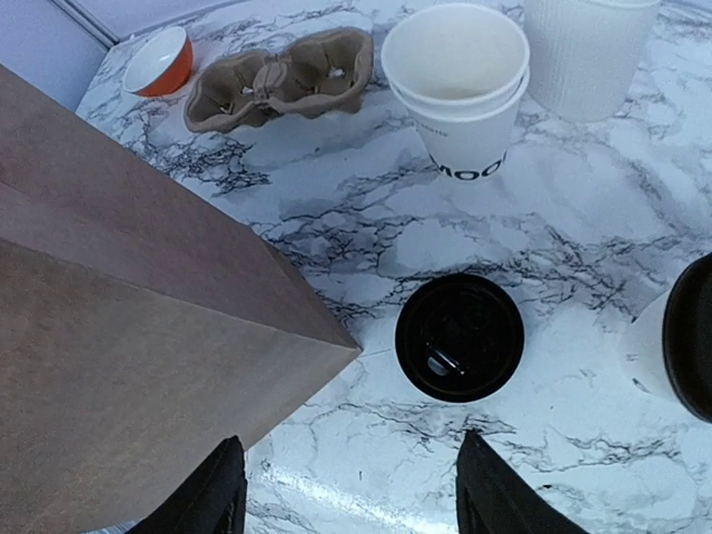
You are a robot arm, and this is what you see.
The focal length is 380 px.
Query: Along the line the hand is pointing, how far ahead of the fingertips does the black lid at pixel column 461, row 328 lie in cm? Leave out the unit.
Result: 15.8
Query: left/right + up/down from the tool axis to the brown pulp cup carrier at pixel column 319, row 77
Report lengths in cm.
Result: 2.8 left, 10.2 up
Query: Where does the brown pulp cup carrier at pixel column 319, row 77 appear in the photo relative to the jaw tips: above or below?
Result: Above
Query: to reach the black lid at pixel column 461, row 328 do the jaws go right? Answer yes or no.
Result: Yes
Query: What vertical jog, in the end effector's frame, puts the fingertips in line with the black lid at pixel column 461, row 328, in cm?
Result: 7.2 down
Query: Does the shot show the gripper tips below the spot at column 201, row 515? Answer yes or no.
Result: No
